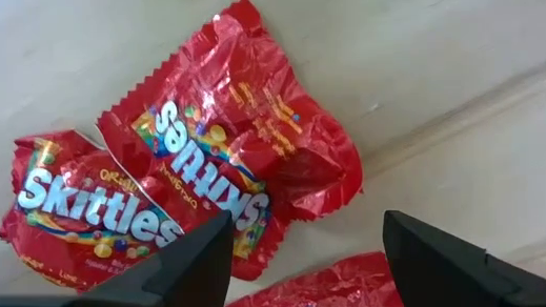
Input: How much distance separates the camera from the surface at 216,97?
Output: It's roughly 4.4 in from the lens.
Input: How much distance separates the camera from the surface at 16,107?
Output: It's roughly 5.2 in from the lens.
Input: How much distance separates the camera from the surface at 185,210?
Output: It's roughly 4.7 in from the lens.
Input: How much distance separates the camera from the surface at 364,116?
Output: It's roughly 4.7 in from the lens.
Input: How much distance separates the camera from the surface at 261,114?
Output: It's roughly 4.3 in from the lens.
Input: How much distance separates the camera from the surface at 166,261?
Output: It's roughly 2.8 in from the lens.
